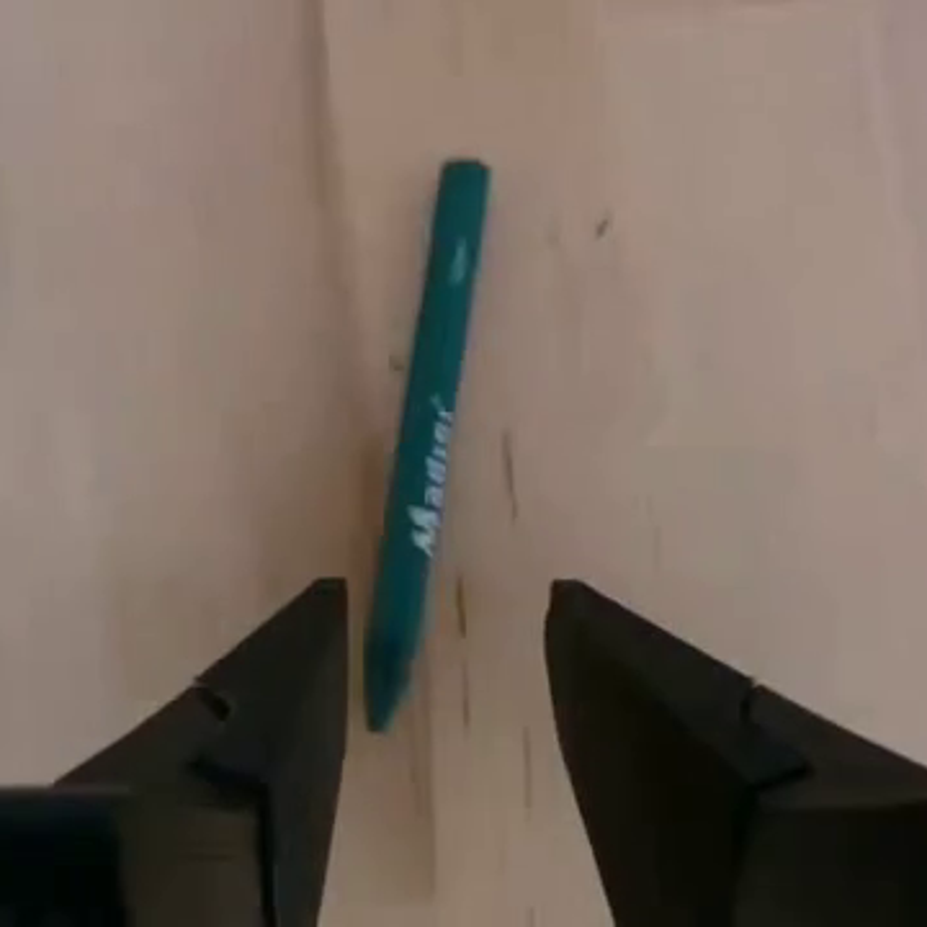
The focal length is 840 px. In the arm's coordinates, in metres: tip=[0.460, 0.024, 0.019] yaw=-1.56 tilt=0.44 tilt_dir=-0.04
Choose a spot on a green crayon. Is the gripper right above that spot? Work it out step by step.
Green crayon: pixel (423, 444)
Spot straight below the gripper: (439, 598)
Error right in the picture ~ -0.004 m
Error up in the picture ~ 0.023 m
Picture right, in the arm's axes = (cos(yaw), sin(yaw)) = (cos(-1.56), sin(-1.56)) = (0.011, -1.000)
Picture up, in the arm's axes = (-sin(yaw), cos(yaw)) = (1.000, 0.011)
Move = error right * picture right + error up * picture up = -0.004 * (0.011, -1.000) + 0.023 * (1.000, 0.011) = (0.023, 0.004) m
New position = tip + move = (0.460, 0.024) + (0.023, 0.004) = (0.483, 0.028) m
Length of the move = sqrt(0.023**2 + 0.004**2) = 0.023 m
Lined up (within 0.02 m)? 0.023 >= 0.02, so no
